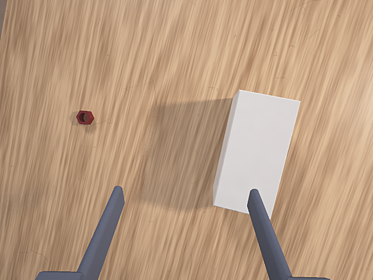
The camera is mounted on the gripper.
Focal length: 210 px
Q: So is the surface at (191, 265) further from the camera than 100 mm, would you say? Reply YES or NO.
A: YES
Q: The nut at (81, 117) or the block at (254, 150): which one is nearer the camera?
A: Closer: the block
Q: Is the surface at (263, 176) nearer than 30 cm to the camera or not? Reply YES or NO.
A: YES
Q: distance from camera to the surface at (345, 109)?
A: Maybe 22.4 cm.
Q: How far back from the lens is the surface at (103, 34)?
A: Roughly 25.0 cm.
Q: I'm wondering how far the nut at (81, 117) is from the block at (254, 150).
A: Close to 20.1 cm.
